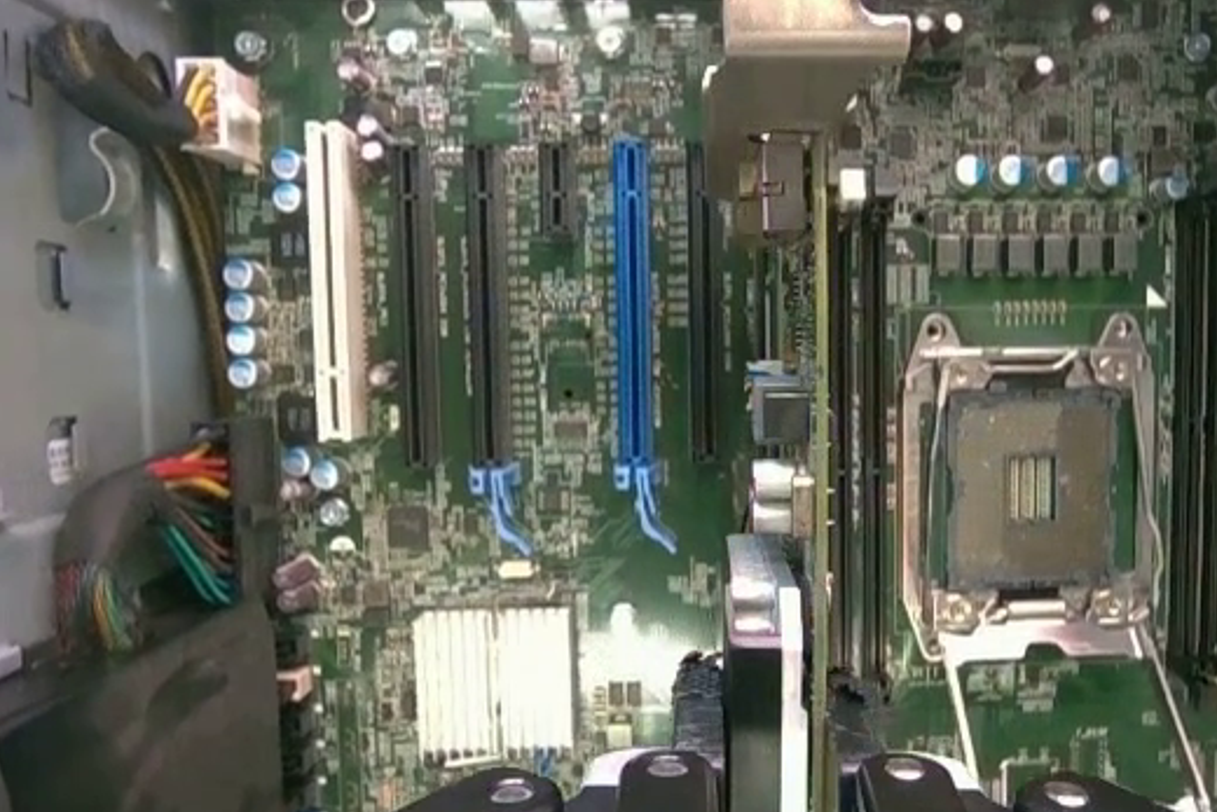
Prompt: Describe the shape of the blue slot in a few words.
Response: Long, narrow and straight

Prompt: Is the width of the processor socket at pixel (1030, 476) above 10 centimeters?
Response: no

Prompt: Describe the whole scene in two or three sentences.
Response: The inside of a computer case is shown, with a green circuit board covered in small components. White, black and blue expansion slots stand in a row, with a pale finned heatsink below them and a processor socket in a metal frame on the right. Bundles of coloured wires run along the left side, and black gripper fingers are visible at the bottom edge.

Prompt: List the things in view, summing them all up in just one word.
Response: Electronics

